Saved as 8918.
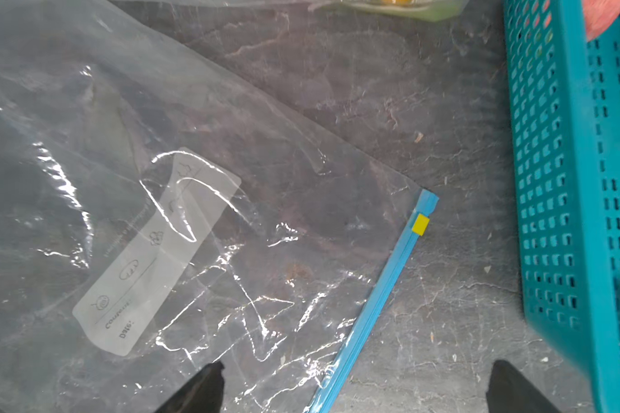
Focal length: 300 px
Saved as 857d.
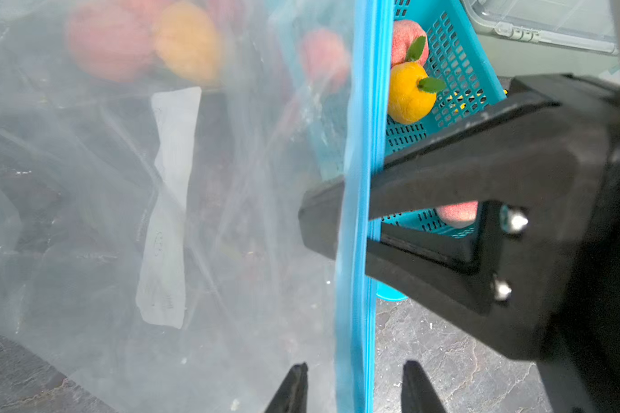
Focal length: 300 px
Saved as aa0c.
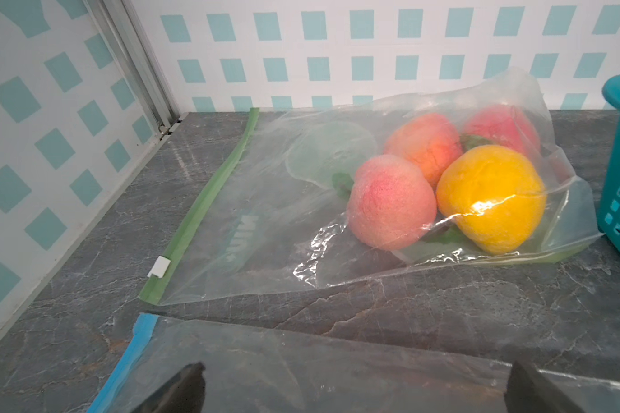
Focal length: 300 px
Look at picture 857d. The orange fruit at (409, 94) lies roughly 36 cm from the fingertips.
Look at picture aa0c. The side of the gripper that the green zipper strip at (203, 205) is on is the left.
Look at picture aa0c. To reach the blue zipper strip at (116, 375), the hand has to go left.
